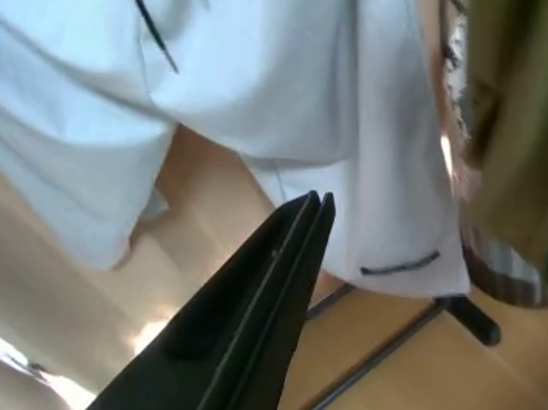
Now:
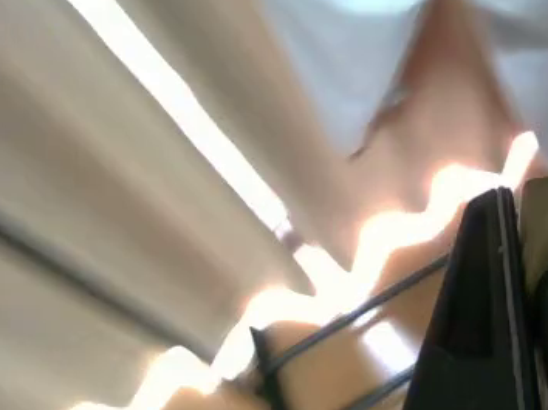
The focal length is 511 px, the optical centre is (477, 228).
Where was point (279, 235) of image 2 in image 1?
[12, 371]
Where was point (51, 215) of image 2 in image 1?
out of view
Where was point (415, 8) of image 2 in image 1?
[162, 136]
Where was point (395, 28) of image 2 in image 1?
[140, 155]
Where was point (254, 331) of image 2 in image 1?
out of view
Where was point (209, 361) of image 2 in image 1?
out of view
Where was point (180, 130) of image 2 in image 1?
out of view
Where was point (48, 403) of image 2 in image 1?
out of view
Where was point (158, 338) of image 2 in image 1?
out of view
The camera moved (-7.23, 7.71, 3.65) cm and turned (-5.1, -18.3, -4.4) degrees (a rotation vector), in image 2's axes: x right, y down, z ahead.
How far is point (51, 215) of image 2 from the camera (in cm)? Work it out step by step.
Same point in image 1: out of view, so can't triangulate
Depth ≈ 68.6 cm
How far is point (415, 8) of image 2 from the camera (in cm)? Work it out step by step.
Same point in image 1: (162, 136)
Lens distortion: small
Corrected for the turn = (162, 136) rotated by (5.1, 18.3, 4.4) degrees = (360, 87)
Disparity in y = 87 - 8 = 79 px
Pixels from centre = 87 - 228 = -141 px
Depth = (focal length * move down - pixels from centre * move ahead) / disparity = (511 * 7.71 - (-141) * 3.65) / 79 = (3939.81 - (-514.65)) / 79 = 4454.46 / 79 = 56.4 cm
